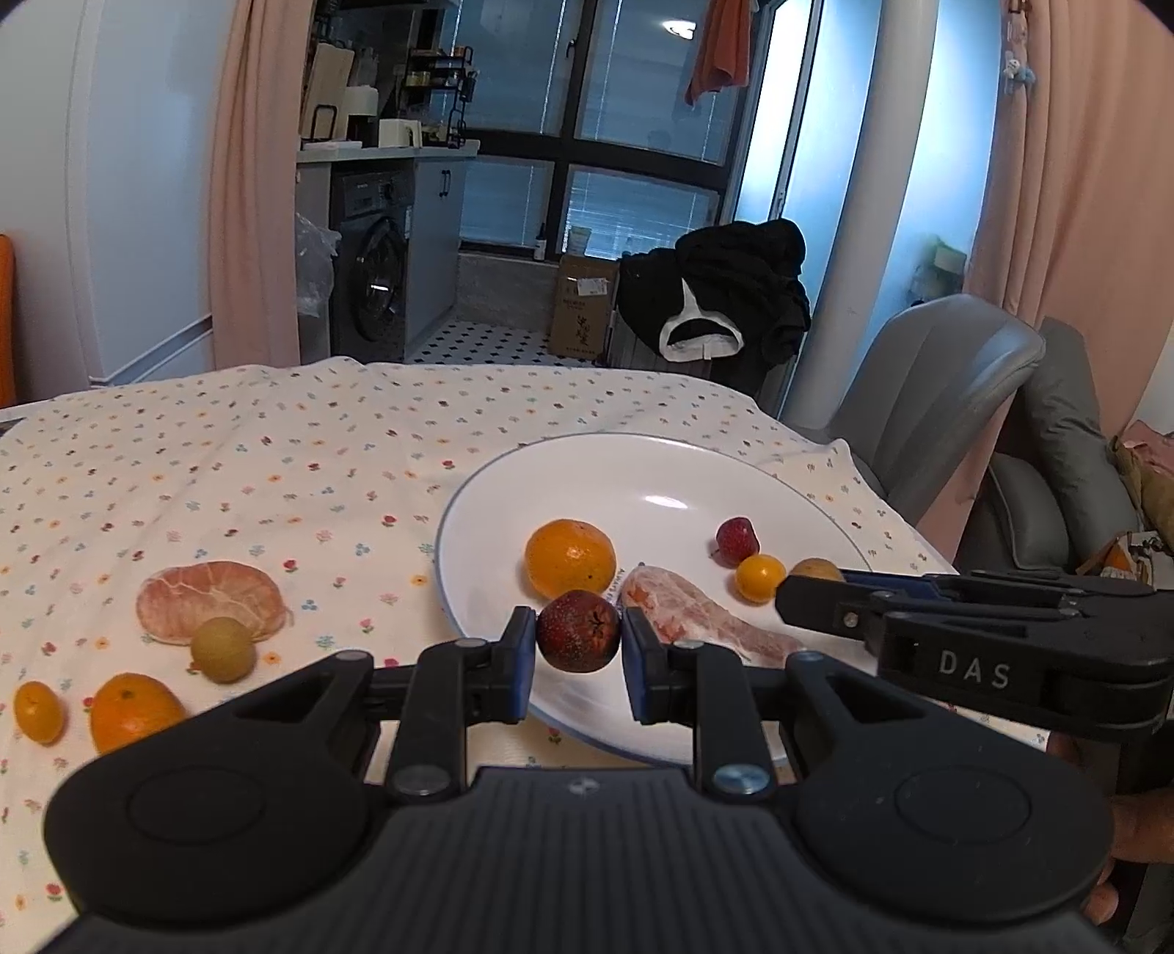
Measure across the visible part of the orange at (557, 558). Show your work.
Actual size ~ 3.8 cm
Opposite edges: (525, 562), (614, 553)
Apparent size = sqrt((614 - 525)**2 + (562 - 553)**2) = 89 px
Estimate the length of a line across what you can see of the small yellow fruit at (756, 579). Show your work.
Actual size ~ 2.4 cm
Opposite edges: (746, 598), (770, 555)
Apparent size = sqrt((770 - 746)**2 + (598 - 555)**2) = 49 px
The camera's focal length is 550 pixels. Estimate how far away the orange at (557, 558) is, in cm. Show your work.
Distance = focal length * actual size / apparent size = 550 * 3.8 / 89 = 23.5 cm
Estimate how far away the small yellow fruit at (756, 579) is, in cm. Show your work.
Distance = focal length * actual size / apparent size = 550 * 2.4 / 49 = 26.9 cm
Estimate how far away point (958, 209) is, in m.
0.917
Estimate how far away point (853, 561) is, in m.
0.253
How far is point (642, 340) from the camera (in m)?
1.132
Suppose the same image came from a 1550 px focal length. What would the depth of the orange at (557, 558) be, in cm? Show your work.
Distance = focal length * actual size / apparent size = 1550 * 3.8 / 89 = 66.2 cm
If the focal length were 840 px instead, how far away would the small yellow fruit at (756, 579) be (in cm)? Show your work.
Distance = focal length * actual size / apparent size = 840 * 2.4 / 49 = 41.1 cm
